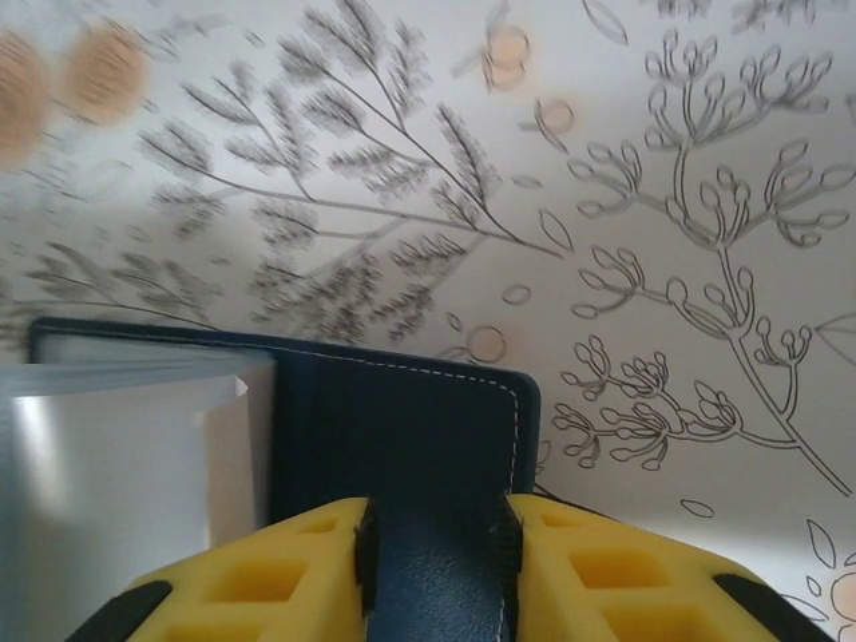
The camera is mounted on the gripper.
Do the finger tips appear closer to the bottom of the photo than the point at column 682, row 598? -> No.
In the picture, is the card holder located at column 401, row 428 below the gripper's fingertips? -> No.
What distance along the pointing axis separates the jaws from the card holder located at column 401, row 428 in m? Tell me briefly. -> 0.036 m along the approach axis.
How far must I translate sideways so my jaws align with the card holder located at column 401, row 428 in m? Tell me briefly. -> About 0.008 m to the left.
